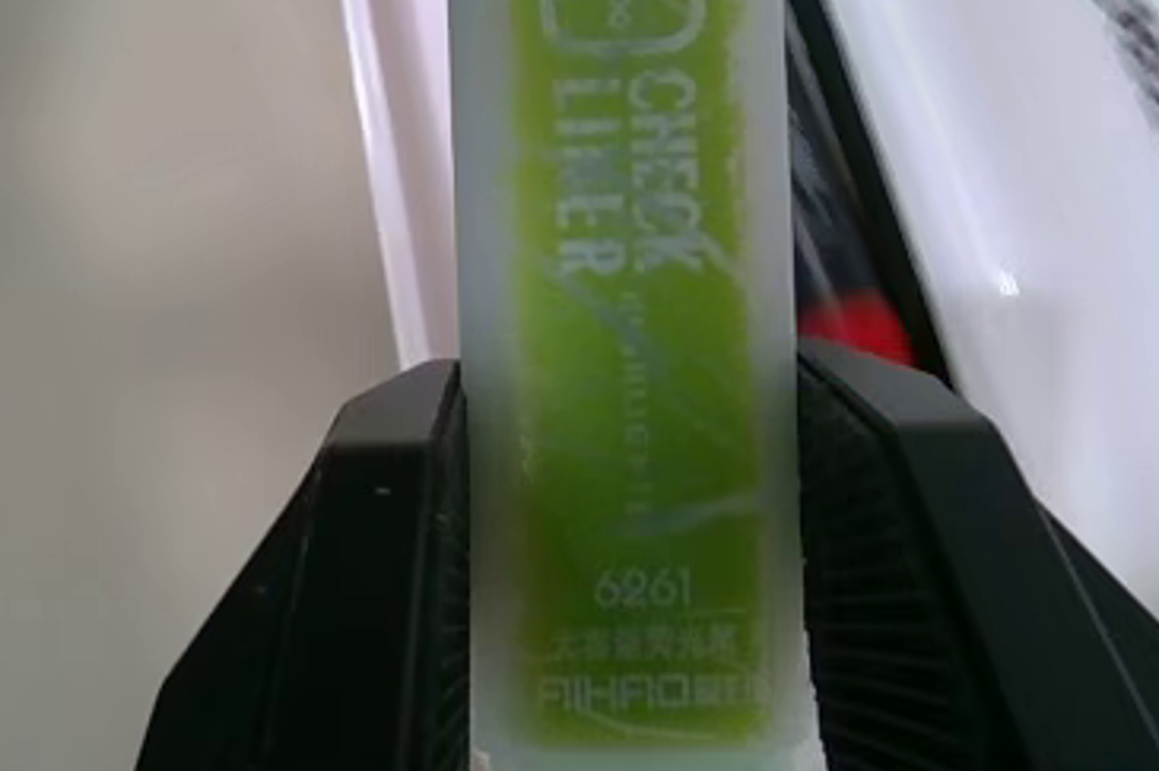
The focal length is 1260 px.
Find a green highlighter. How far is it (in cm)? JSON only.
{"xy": [611, 157], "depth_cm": 8.7}
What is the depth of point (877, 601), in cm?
7.3
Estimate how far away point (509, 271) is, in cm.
8.9
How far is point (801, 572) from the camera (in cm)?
8.8
